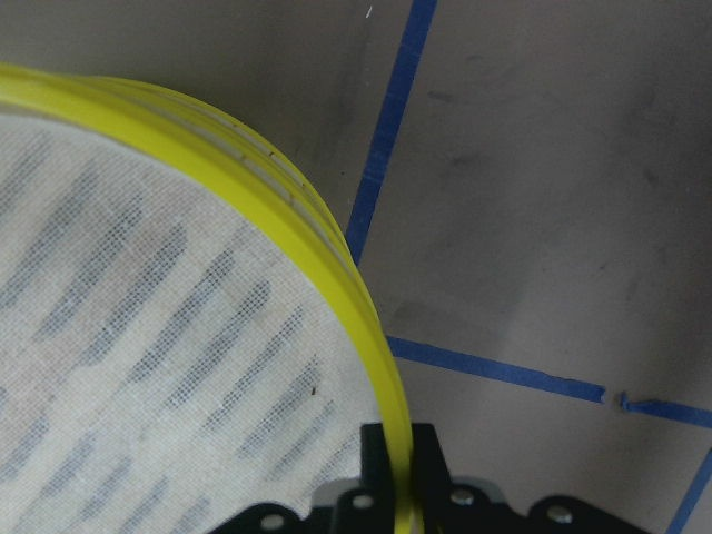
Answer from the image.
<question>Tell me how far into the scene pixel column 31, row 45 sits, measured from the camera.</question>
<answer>0.208 meters.</answer>
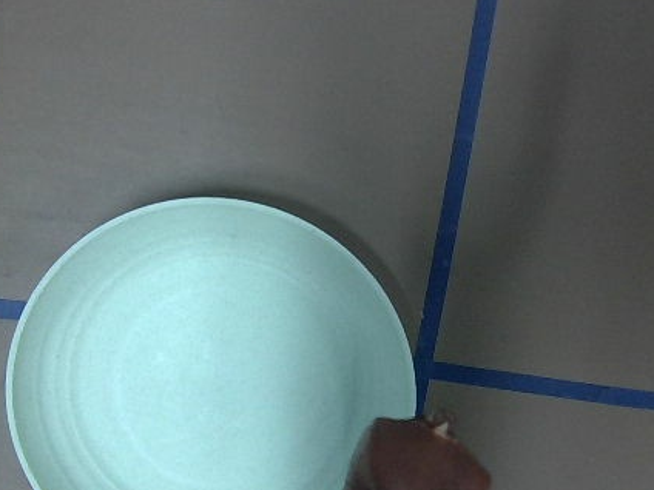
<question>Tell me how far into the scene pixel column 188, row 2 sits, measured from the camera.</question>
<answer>0.358 meters.</answer>
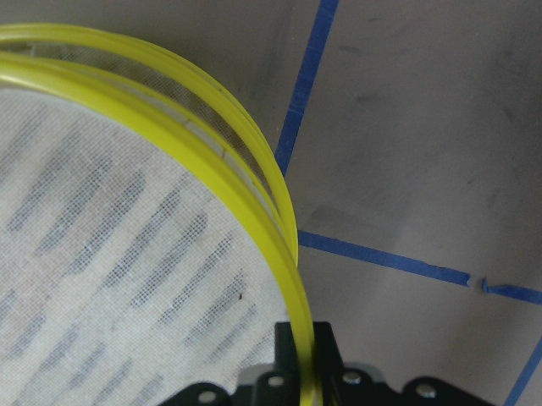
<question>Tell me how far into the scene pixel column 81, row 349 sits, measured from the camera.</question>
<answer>0.167 meters.</answer>
